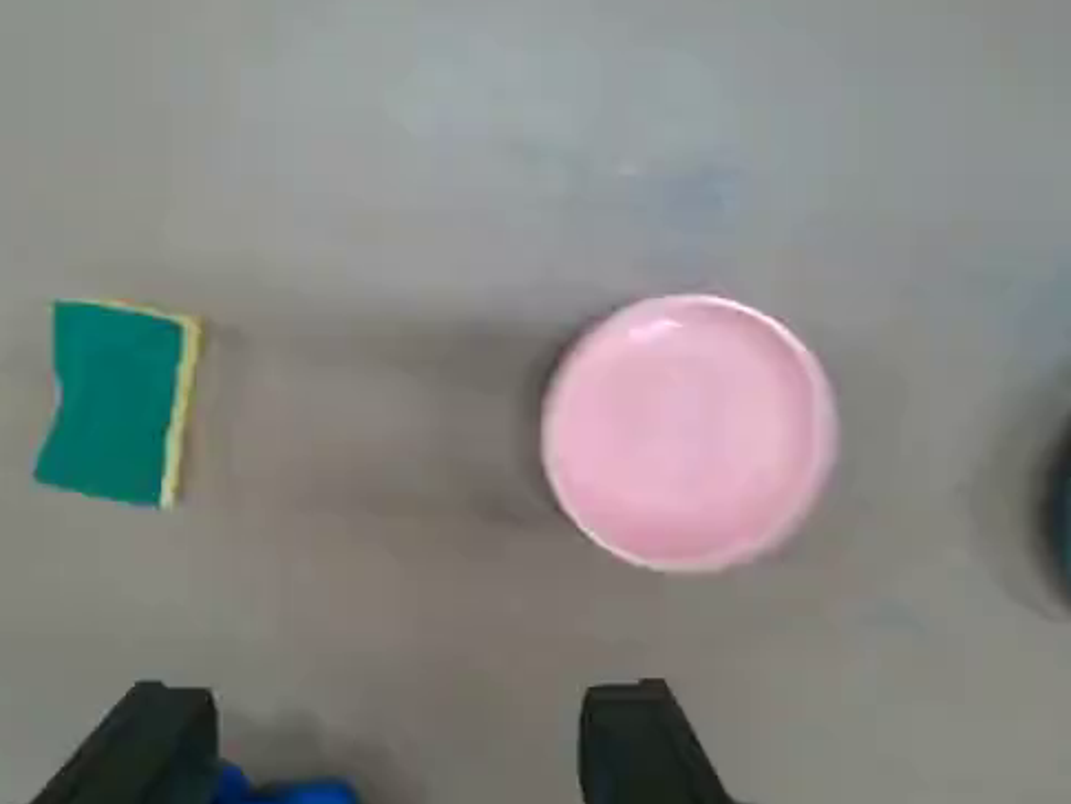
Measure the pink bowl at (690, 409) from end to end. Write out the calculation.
True span: about 13.7 cm
Opposite edges: (544, 434), (835, 434)
Span in pixels = 835 - 544 = 291 px
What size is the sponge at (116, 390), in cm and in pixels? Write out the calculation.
True span: about 10.2 cm
Opposite edges: (100, 496), (129, 306)
Span in pixels = sqrt((129 - 100)^2 + (496 - 306)^2) = 192 px
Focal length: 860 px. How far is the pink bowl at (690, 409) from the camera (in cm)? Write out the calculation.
Depth = focal length * true span / span in pixels = 860 * 13.7 / 291 = 40.5 cm
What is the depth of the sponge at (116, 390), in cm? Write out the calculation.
Depth = focal length * true span / span in pixels = 860 * 10.2 / 192 = 45.7 cm
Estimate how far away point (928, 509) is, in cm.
46.5
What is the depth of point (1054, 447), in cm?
45.3
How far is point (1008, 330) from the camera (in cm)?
43.9
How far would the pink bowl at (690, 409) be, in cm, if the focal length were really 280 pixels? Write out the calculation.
Depth = focal length * true span / span in pixels = 280 * 13.7 / 291 = 13.2 cm
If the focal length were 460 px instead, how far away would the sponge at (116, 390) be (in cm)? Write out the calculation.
Depth = focal length * true span / span in pixels = 460 * 10.2 / 192 = 24.4 cm
